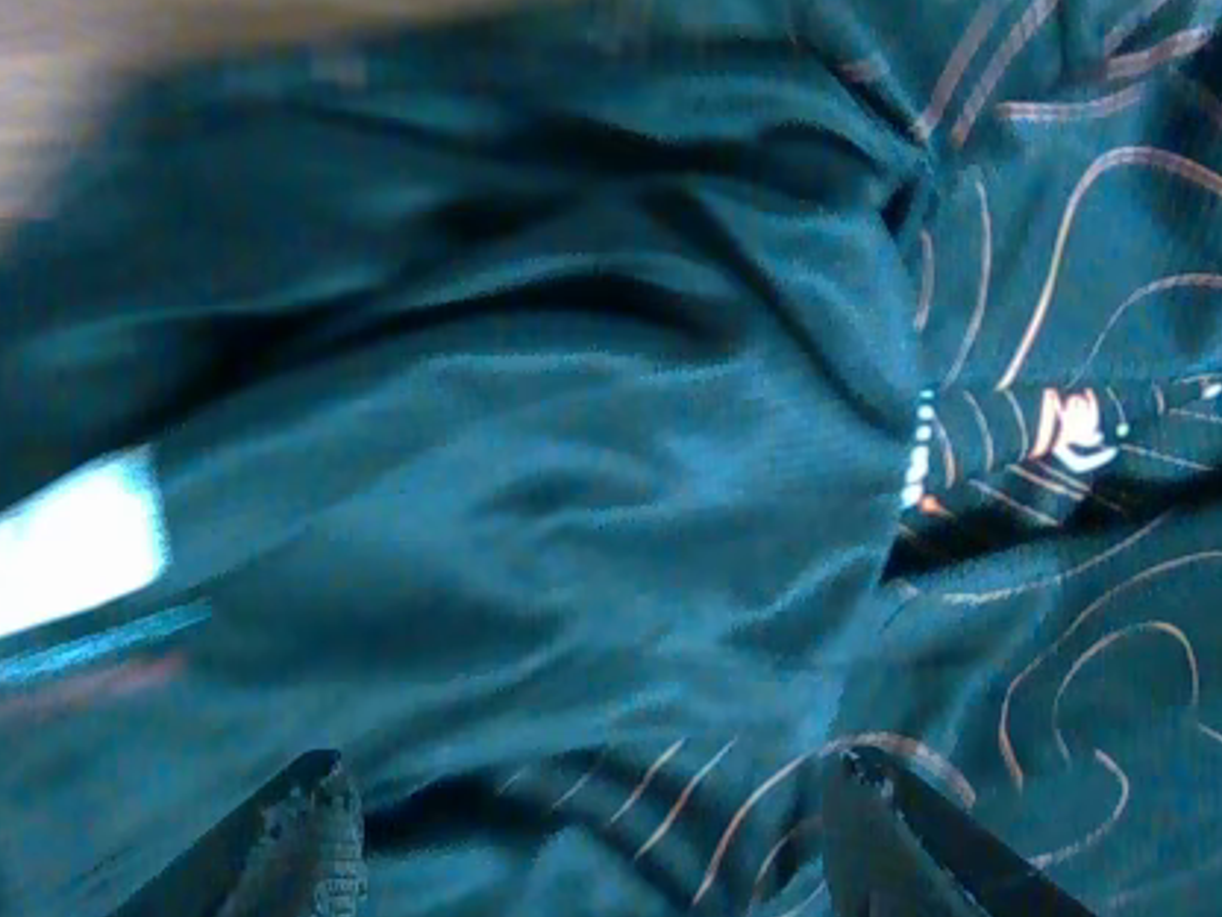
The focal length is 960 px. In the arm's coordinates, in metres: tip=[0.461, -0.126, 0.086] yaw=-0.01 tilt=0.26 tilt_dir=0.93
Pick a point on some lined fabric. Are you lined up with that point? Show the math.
Lined fabric: pixel (806, 351)
Where the gripper would land: (523, 545)
Error right in the image: about 0.050 m
Error up in the image: about 0.034 m
Image right, in the arm's axes = (cos(yaw), sin(yaw)) = (cos(-0.01), sin(-0.01)) = (1.000, -0.010)
Image up, in the arm's axes = (-sin(yaw), cos(yaw)) = (0.010, 1.000)
Move = error right * image right + error up * image up = 0.050 * (1.000, -0.010) + 0.034 * (0.010, 1.000) = (0.050, 0.034) m
Target = tip + move = (0.461, -0.126) + (0.050, 0.034) = (0.511, -0.092) m
Length of the move = sqrt(0.050^2 + 0.034^2) = 0.060 m
Lined up (within 0.02 m)? 0.060 >= 0.02, so no
